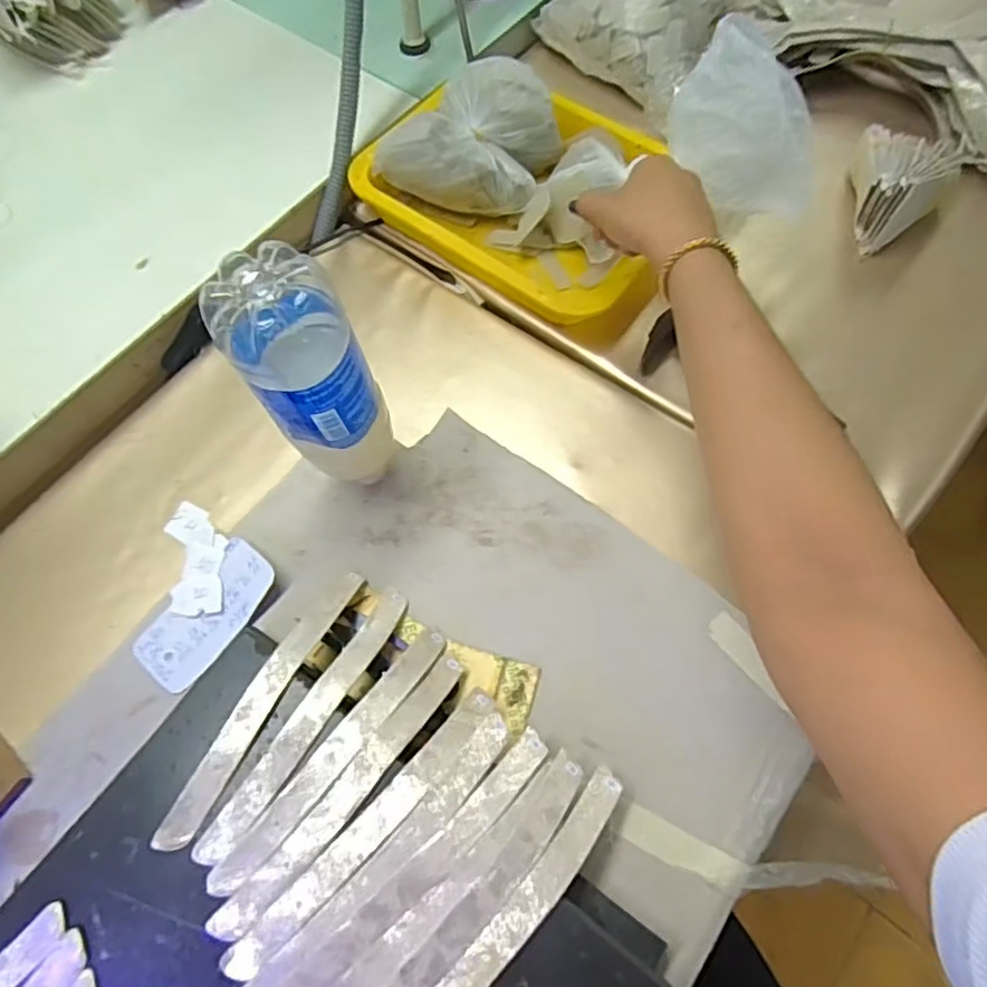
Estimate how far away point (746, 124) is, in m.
0.474
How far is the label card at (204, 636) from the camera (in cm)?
45.9
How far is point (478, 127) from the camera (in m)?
0.538
